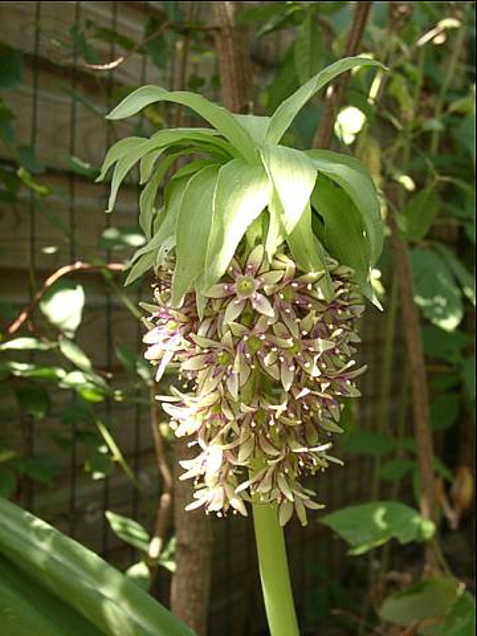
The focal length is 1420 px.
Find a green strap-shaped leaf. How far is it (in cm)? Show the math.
Position in the image: (195, 105)
Opposite edges: (127, 96), (249, 135)
Size in pixels = sqrt((249 - 127)**2 + (135 - 96)**2) = 128 px
Real size ~ 6.4 cm
Distance from the camera = focal length * real size / size in pixels = 1420 * 6.4 / 128 = 71.0 cm
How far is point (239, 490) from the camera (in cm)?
72.6
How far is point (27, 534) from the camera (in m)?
0.844
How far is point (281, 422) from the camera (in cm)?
71.0
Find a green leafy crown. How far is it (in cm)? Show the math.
Position in the image: (244, 190)
Opposite edges: (101, 171), (379, 211)
Size in pixels = sqrt((379 - 101)**2 + (211 - 171)**2) = 281 px
Real size ~ 13.9 cm
Distance from the camera = focal length * real size / size in pixels = 1420 * 13.9 / 281 = 70.2 cm
